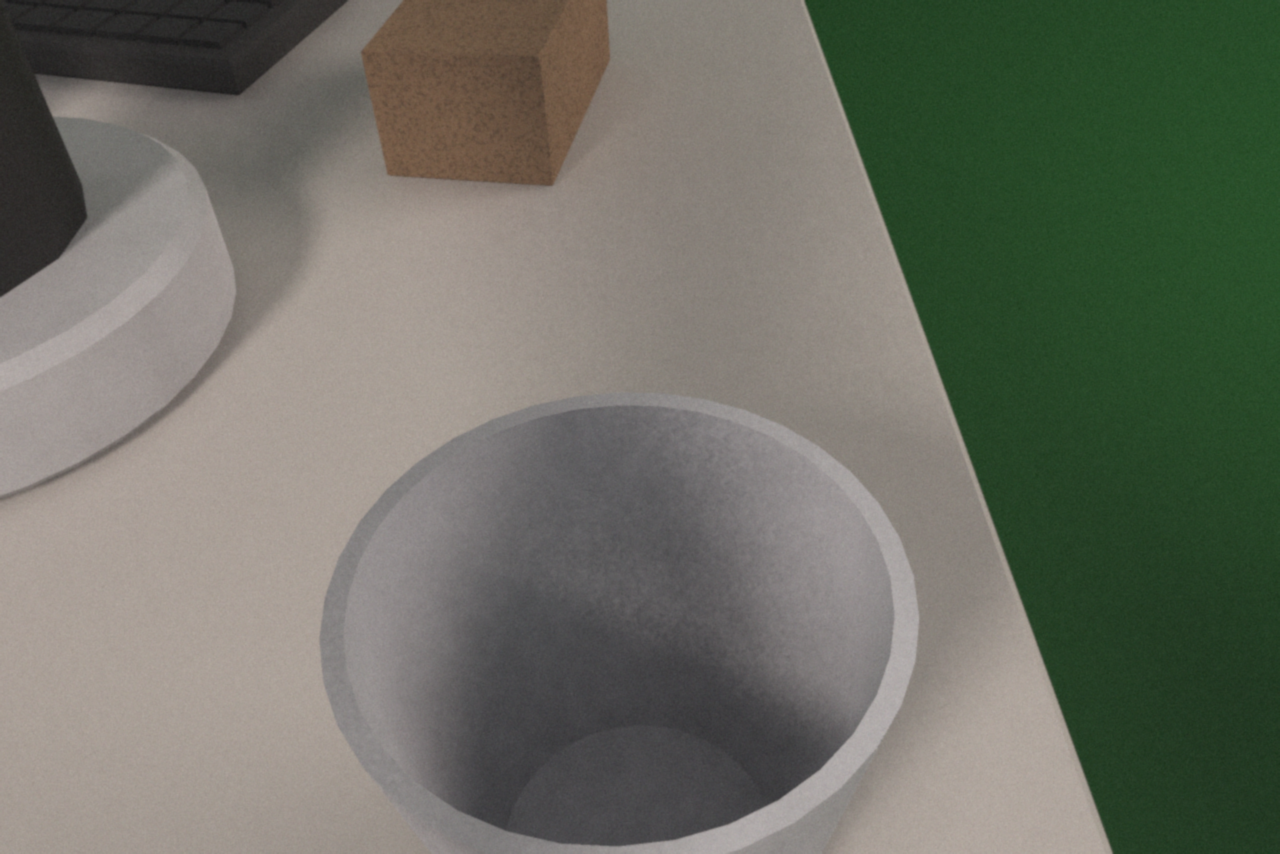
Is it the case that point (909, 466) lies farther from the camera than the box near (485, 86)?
no

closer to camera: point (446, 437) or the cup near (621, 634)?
the cup near (621, 634)

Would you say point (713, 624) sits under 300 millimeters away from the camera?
yes

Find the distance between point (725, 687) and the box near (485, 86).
218 millimeters

